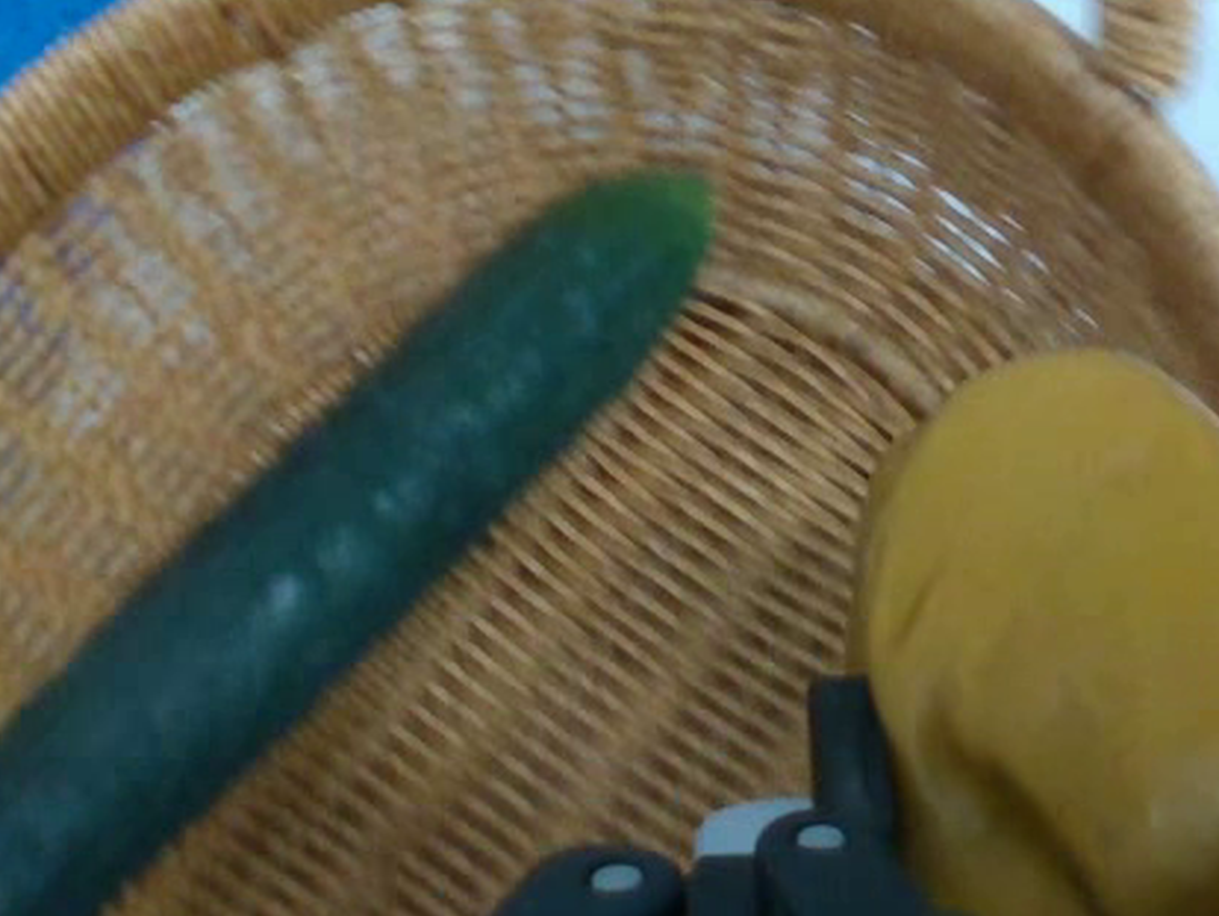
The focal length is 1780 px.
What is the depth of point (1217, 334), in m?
0.28
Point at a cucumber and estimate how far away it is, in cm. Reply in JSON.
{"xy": [216, 658], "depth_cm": 31.3}
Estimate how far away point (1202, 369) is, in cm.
29.0
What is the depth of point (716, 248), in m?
0.37
